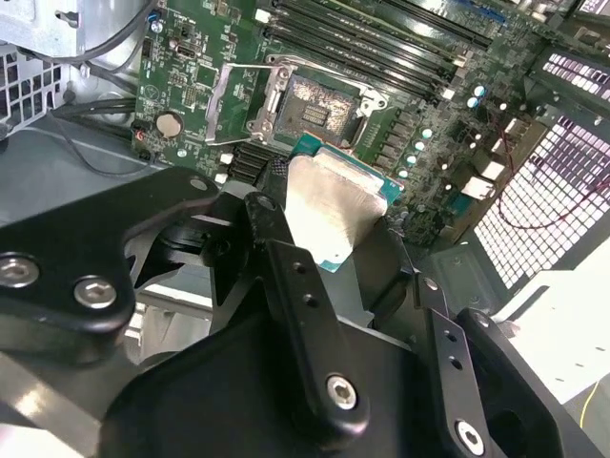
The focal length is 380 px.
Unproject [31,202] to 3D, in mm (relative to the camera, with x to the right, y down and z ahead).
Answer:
(-184, -17, 254)

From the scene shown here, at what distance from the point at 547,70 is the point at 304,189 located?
9.52 inches

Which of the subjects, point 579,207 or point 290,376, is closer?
point 290,376

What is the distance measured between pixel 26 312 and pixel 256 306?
0.043m

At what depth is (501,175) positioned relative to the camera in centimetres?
31.1

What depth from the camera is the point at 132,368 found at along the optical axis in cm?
6.1

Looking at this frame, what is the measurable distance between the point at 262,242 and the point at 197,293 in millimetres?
157

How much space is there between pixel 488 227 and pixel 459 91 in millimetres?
114

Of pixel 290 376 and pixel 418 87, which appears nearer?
pixel 290 376

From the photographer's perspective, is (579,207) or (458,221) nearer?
(579,207)

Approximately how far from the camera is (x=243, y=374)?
0.065 metres

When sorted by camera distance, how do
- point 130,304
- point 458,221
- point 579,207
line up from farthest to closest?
point 458,221 > point 579,207 > point 130,304

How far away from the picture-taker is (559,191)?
254mm

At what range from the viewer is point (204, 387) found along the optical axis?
60mm

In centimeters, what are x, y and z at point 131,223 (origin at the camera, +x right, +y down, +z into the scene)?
(-3.6, -0.1, 7.8)

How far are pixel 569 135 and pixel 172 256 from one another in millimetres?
281

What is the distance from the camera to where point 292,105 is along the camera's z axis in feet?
1.005

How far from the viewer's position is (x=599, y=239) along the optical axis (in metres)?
0.210

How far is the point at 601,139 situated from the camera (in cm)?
23.4

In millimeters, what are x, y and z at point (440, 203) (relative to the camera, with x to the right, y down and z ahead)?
(131, -22, 361)

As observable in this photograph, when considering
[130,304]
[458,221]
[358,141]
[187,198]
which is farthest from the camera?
[458,221]

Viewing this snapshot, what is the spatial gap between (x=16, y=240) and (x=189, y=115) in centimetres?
27.6

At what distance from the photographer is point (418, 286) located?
4.37 inches
